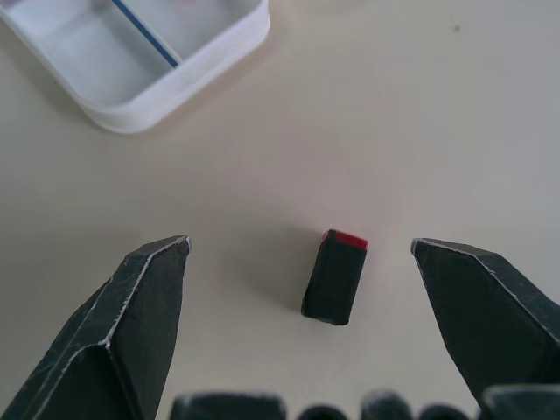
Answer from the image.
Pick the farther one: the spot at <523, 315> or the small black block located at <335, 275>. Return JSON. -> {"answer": "small black block located at <335, 275>"}
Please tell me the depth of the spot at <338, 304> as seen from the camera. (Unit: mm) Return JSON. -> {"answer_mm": 113}
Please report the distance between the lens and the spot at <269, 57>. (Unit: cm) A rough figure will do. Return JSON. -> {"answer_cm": 15}
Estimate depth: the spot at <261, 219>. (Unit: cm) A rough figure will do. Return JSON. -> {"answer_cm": 13}
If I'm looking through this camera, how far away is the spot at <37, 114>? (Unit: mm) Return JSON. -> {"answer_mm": 135}
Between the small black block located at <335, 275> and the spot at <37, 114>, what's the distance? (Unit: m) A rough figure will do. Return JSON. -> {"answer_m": 0.13}
